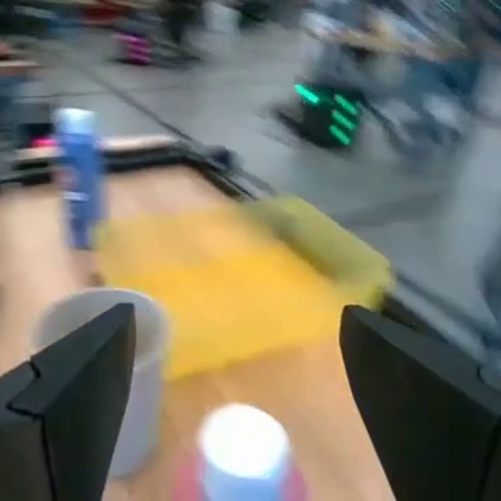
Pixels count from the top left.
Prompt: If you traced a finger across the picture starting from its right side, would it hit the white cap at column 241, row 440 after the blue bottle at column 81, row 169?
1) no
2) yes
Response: 1

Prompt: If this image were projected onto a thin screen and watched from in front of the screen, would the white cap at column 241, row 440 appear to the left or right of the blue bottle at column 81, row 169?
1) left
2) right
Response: 2

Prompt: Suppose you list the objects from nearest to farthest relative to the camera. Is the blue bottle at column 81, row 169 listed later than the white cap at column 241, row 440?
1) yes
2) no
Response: 1

